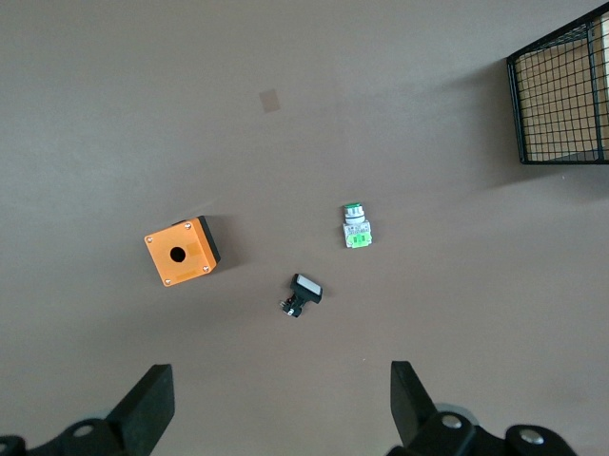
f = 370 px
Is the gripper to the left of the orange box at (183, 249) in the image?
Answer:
no
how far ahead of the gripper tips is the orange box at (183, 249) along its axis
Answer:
341mm forward.
